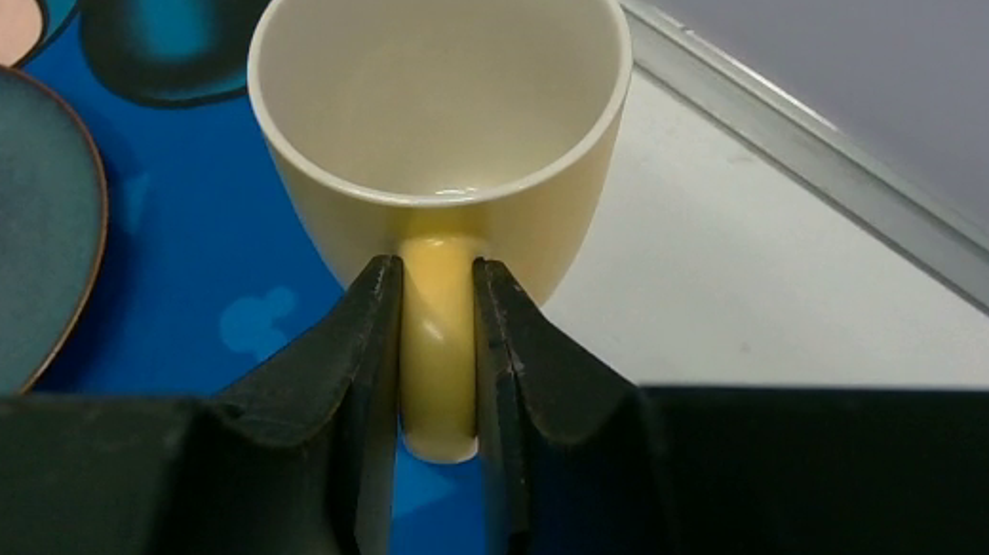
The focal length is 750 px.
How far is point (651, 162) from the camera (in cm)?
38.1
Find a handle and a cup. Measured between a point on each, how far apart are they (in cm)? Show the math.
Handle: at (440, 371), depth ≈ 12.1 cm
Cup: at (438, 78), depth ≈ 19.6 cm
Gap in the image plane ≈ 5.6 cm
Depth gap = 19.6 - 12.1 = 7.5 cm
Distance = √(gap in the image plane² + depth gap²) = √(5.6² + 7.5²) = 9.4 cm
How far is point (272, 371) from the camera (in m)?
0.088
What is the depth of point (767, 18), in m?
0.376
